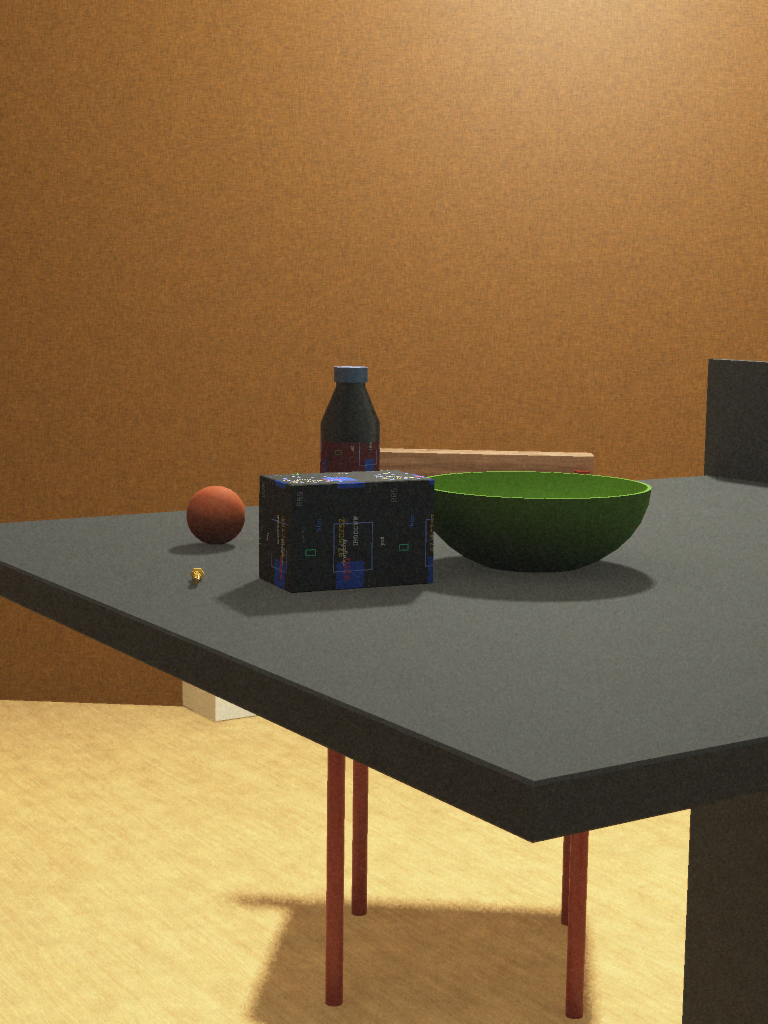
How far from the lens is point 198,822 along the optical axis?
11.315ft

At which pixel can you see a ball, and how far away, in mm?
(215, 515), 1417 mm

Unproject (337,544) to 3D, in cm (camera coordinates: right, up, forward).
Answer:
(-3.5, -2.5, 122.7)

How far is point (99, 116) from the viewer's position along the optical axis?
166.19 inches

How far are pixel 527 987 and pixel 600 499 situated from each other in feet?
5.211

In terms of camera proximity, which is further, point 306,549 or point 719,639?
point 306,549

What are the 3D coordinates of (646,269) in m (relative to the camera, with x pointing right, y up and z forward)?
(0.672, 0.620, 4.147)

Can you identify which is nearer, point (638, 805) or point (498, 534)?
point (638, 805)

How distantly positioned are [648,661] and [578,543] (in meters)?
0.285

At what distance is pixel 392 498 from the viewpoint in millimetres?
1241

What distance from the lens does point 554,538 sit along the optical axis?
1273 millimetres

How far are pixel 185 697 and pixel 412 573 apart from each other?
10.560 feet

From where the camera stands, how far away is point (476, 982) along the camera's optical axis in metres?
2.664

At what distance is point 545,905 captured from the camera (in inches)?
118.32

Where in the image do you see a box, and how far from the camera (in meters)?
[346, 530], 1.228 meters

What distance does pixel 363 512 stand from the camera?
48.51 inches

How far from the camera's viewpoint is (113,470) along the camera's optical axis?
4.342m

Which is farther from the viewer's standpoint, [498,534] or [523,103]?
[523,103]

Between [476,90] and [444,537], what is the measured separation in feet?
9.879
